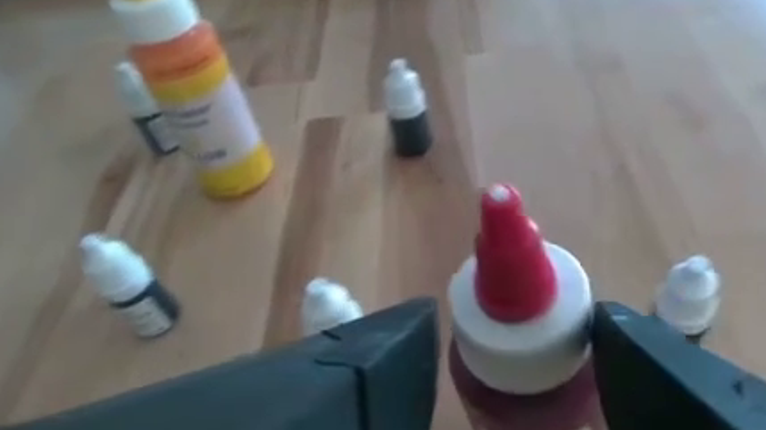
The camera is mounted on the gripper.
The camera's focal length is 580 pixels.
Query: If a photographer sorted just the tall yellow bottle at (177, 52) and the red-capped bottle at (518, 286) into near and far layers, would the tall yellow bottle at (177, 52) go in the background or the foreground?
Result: the background
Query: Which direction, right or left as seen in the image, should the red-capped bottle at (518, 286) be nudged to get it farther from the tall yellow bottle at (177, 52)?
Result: right
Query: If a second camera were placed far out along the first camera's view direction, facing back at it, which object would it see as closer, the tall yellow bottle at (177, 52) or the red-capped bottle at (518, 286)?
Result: the tall yellow bottle
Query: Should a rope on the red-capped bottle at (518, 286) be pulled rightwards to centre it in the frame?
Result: no
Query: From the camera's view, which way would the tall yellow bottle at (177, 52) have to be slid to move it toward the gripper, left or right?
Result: right
